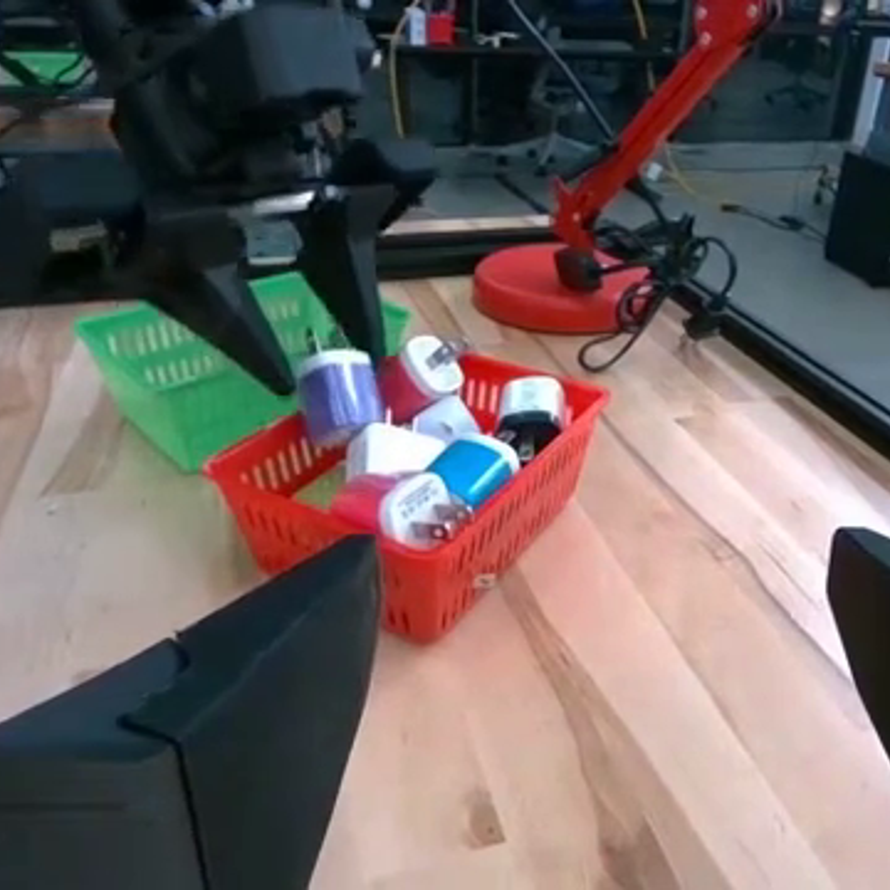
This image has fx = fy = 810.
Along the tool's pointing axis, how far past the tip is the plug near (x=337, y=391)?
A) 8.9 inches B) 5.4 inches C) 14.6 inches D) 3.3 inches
A) 8.9 inches

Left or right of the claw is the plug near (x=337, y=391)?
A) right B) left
B) left

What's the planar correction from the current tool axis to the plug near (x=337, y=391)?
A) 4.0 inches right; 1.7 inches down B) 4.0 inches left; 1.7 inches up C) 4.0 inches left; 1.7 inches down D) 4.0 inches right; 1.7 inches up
C) 4.0 inches left; 1.7 inches down

